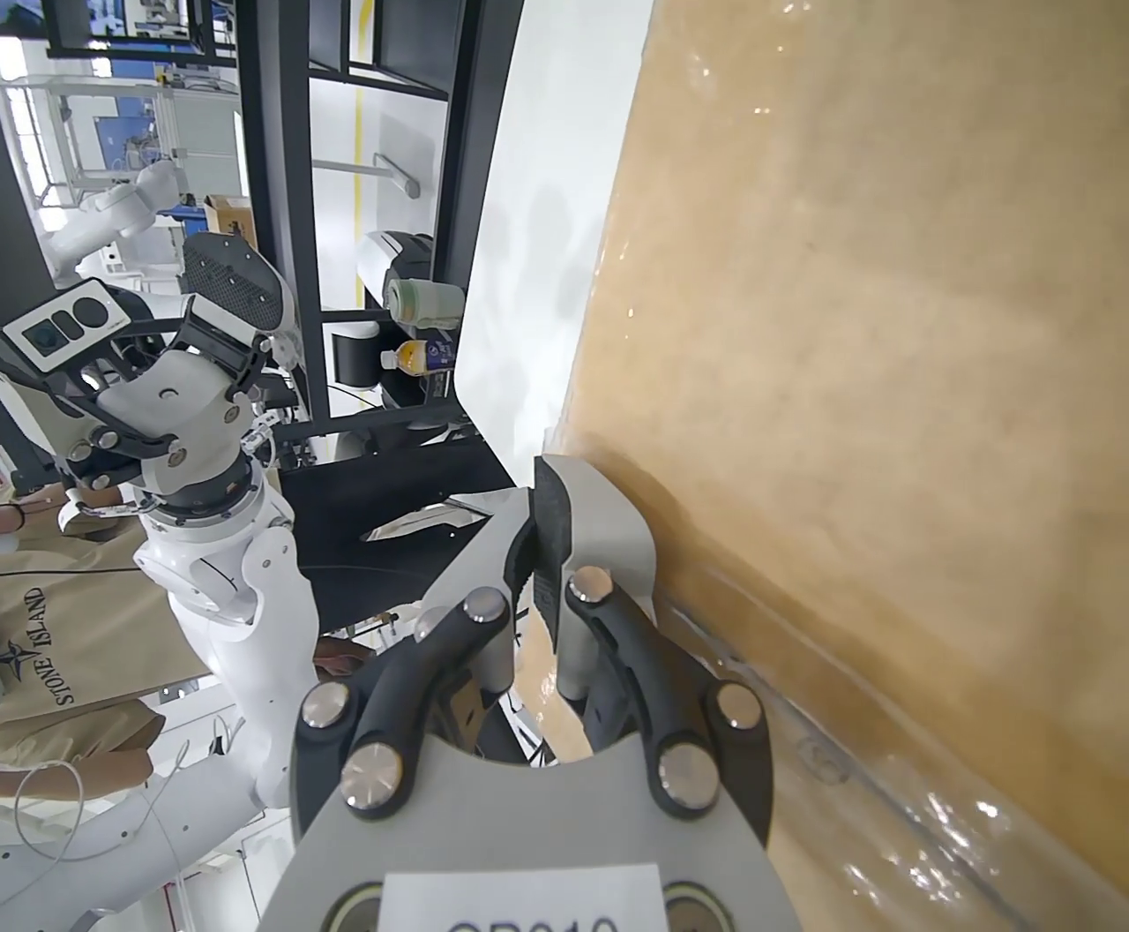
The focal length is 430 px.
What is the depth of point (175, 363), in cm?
21.9
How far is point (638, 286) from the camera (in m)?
0.097
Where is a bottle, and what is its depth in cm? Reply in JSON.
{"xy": [417, 302], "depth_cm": 86.8}
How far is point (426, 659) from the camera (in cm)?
7.3
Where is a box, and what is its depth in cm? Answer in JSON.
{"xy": [229, 214], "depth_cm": 120.6}
